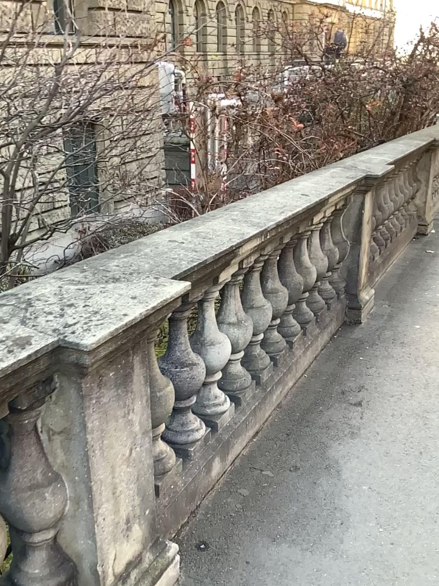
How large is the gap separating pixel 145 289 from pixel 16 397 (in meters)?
0.45

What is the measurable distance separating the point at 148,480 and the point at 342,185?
2.38m

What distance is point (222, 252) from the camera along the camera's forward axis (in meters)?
2.32

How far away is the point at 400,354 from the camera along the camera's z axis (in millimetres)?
4077

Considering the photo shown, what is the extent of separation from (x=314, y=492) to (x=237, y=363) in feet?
2.11

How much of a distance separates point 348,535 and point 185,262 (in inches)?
47.7

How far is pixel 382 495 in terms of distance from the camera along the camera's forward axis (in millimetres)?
2670

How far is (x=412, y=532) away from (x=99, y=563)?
125 cm

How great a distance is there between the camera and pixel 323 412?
334 centimetres

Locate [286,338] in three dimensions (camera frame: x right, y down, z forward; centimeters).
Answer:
(37, 25, 355)

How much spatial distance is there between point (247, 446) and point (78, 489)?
53.4 inches

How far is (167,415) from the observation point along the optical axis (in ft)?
8.13

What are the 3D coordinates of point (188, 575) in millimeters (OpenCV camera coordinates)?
(-105, 961, 2203)

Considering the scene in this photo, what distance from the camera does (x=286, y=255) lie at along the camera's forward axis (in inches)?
135

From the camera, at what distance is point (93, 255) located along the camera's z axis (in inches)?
82.8

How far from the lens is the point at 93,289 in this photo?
1.75m

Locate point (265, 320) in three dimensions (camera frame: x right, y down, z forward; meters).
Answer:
(0.22, 0.13, 3.19)

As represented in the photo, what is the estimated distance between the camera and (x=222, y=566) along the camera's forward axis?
2.25m
